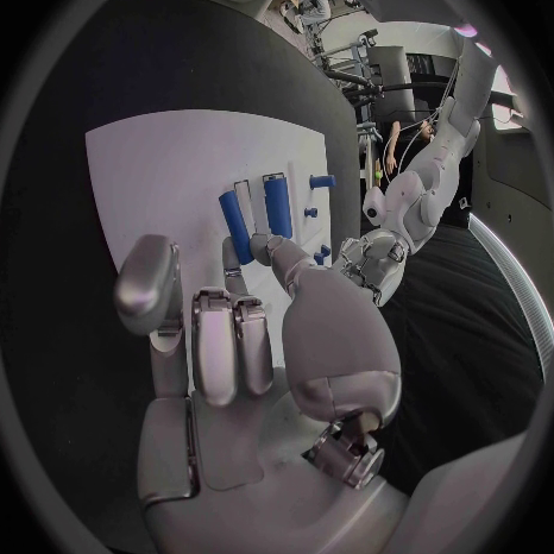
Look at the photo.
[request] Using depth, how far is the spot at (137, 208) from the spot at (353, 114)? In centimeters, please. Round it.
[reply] 76 centimeters.
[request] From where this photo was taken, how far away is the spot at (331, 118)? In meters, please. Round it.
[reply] 0.32 meters.
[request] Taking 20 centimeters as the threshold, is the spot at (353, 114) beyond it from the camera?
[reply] Yes.
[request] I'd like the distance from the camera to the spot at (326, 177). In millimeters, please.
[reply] 235 millimeters.
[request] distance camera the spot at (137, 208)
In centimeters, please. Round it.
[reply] 9 centimeters.
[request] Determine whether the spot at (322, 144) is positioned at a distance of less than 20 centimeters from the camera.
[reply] No.
